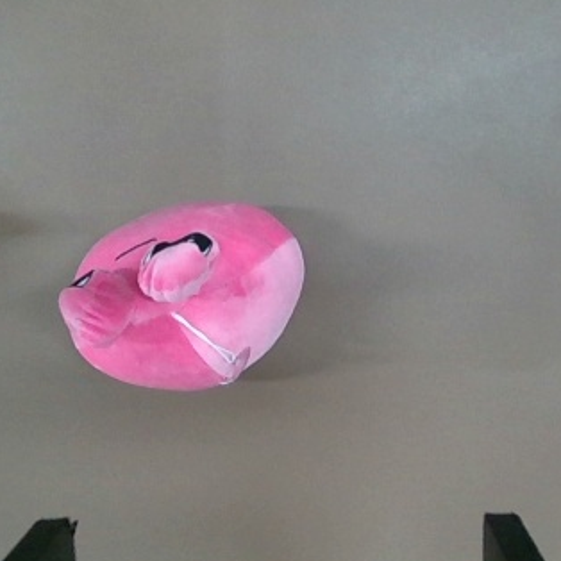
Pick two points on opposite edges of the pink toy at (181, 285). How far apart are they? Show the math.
Physical size ≈ 14.0 cm
Opposite edges: (181, 206), (181, 388)
Size in the image = 388 - 206 = 182 px
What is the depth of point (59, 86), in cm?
61.1
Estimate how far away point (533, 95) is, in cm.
59.3
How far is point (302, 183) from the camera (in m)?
0.615
